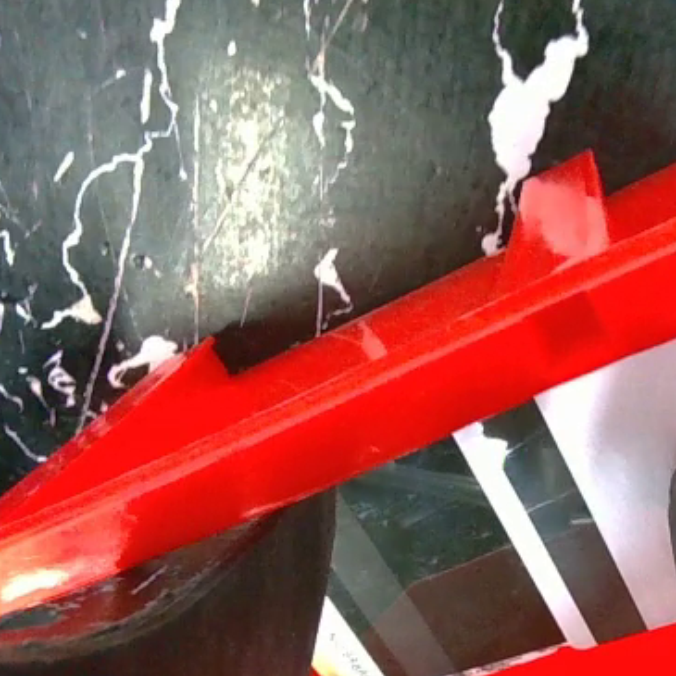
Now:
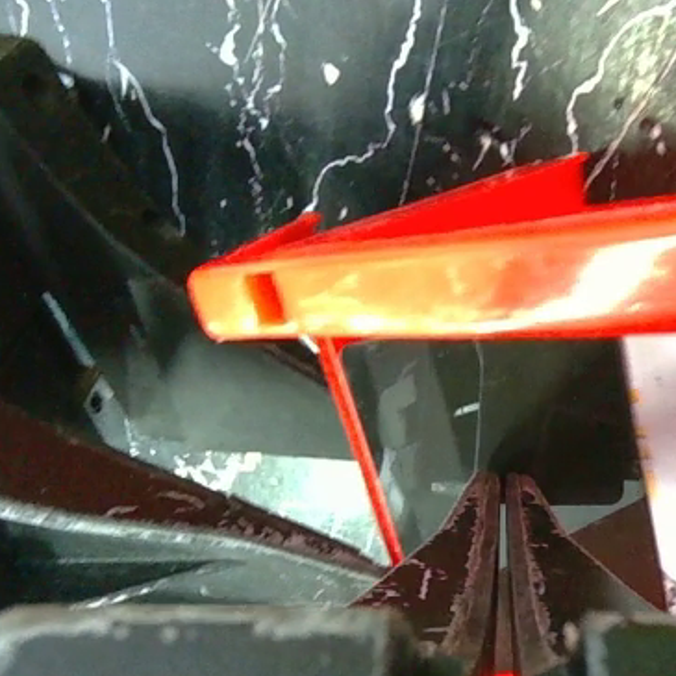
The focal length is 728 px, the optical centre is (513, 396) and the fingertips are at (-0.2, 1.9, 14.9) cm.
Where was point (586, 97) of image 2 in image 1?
[75, 248]
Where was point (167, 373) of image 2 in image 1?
out of view
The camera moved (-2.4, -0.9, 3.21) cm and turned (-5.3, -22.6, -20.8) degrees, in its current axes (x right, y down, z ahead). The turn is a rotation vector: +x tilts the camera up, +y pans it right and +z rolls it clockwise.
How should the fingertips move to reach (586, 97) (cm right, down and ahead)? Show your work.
In image 1: (75, 248)
Lens distortion: small
Without the rotation = (75, 248) rotated by (5.3, 22.6, 20.8) degrees = (474, 115)
Shift in x = 474 - 586 = -112 px
Pixels from centre = 474 - 513 = -39 px
Depth = (focal length × move right - pixels from centre × move ahead) / shift = (728 × (-2.4) - (-39) × 3.21) / (-112) = (-1747.2 - (-125.19)) / (-112) = -1622.01 / (-112) = 14.5 cm
Right of the camera = (x - centre x) × depth / focal length = (586 - 513) × 14.5 / 728 = 1.5 cm
Down from the camera = (y - centre y) × depth / focal length = (97 - 396) × 14.5 / 728 = -6.0 cm
Offset = (right, down, depth) - fingertips = (1.5, -6.0, 14.5) - (-0.2, 1.9, 14.9) = (1.7, -7.9, -0.4) cm
Would the fingertips close on that exact spot? no
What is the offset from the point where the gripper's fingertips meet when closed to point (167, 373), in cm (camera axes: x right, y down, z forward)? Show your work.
In image 1: out of view, so can't triangulate
Depth by eye ≈ 17.3 cm
Right of the camera = (x - centre x) × depth / focal length = (167 - 513) × 17.3 / 728 = -8.2 cm
Down from the camera = (y - centre y) × depth / focal length = (373 - 396) × 17.3 / 728 = -0.5 cm
Offset = (right, down, depth) - fingertips = (-8.2, -0.5, 17.3) - (-0.2, 1.9, 14.9) = (-8.0, -2.4, 2.4) cm
Would the fingertips close on that exact spot? no
